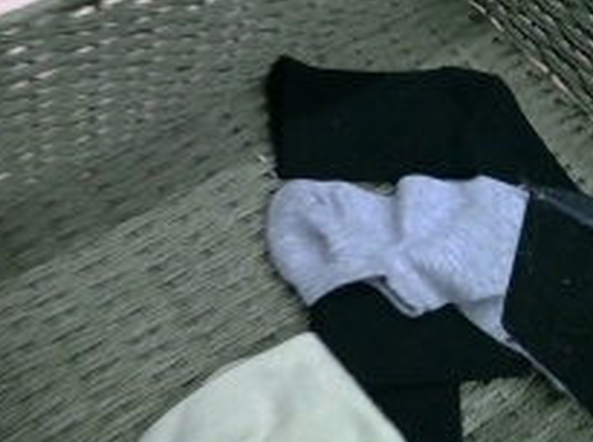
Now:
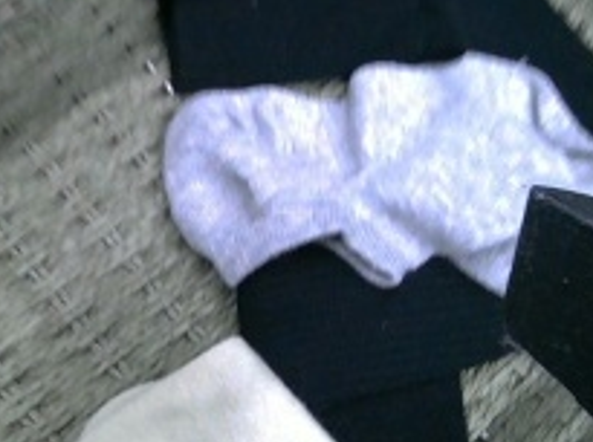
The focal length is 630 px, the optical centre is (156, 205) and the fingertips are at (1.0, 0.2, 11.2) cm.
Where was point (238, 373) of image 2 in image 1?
[313, 353]
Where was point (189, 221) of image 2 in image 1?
[283, 259]
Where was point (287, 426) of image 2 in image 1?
[343, 387]
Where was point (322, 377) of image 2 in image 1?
[366, 369]
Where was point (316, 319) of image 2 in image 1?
[364, 331]
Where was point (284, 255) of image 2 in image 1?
[346, 286]
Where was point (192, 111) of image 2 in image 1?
[291, 189]
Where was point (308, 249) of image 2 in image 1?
[361, 286]
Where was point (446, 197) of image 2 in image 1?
[457, 264]
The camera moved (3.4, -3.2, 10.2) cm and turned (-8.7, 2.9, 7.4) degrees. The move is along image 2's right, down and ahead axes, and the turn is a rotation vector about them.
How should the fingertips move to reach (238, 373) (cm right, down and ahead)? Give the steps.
Same point in image 1: (313, 353)
Lens distortion: small
With the camera's turn undone = (313, 353) rotated by (8.7, -2.9, -7.4) degrees = (288, 235)
Disparity in y = 235 − 373 = -138 px
Pixels from centre = 235 − 205 = 30 px
Depth = (focal length × move down − pixels from centre × move ahead) ÷ disparity = (630 × (-3.2) − 30 × 10.2) ÷ (-138) = (-2016 − 306) ÷ (-138) = -2322 ÷ (-138) = 16.8 cm
Right of the camera = (x − centre x) × depth ÷ focal length = (238 − 156) × 16.8 ÷ 630 = 2.2 cm
Down from the camera = (y − centre y) × depth ÷ focal length = (373 − 205) × 16.8 ÷ 630 = 4.5 cm
Offset = (right, down, depth) − fingertips = (2.2, 4.5, 16.8) − (1.0, 0.2, 11.2) = (1.2, 4.3, 5.6) cm
Between the fingers? no
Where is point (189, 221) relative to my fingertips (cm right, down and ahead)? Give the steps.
Same point in image 1: (283, 259)
Lens distortion: small
With the camera's turn undone = (283, 259) rotated by (8.7, -2.9, -7.4) degrees = (250, 149)
Disparity in y = 149 − 221 = -72 px
Pixels from centre = 149 − 205 = -56 px
Depth = (focal length × move down − pixels from centre × move ahead) ÷ disparity = (630 × (-3.2) − (-56) × 10.2) ÷ (-72) = (-2016 − (-571.2)) ÷ (-72) = -1444.8 ÷ (-72) = 20.1 cm
Right of the camera = (x − centre x) × depth ÷ focal length = (189 − 156) × 20.1 ÷ 630 = 1.1 cm
Down from the camera = (y − centre y) × depth ÷ focal length = (221 − 205) × 20.1 ÷ 630 = 0.5 cm
Offset = (right, down, depth) − fingertips = (1.1, 0.5, 20.1) − (1.0, 0.2, 11.2) = (0.1, 0.3, 8.9) cm
Between the fingers? no
